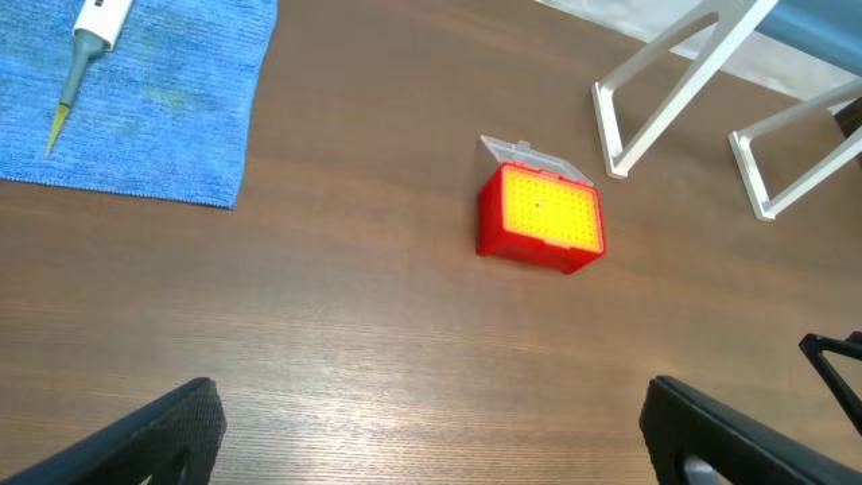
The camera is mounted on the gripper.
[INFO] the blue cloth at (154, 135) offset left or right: left: 27.1 cm
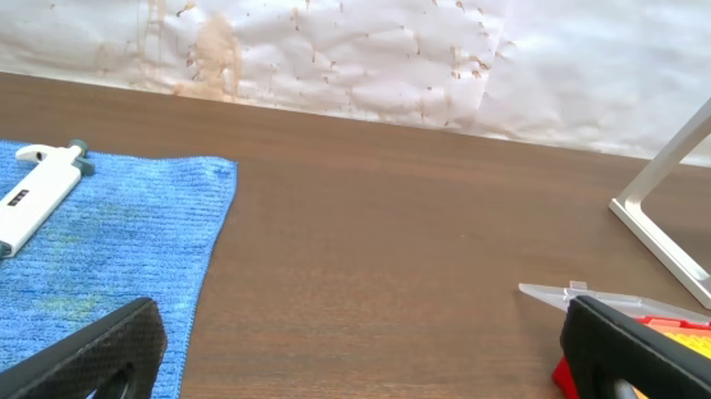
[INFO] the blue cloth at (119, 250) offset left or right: left: 19.5 cm
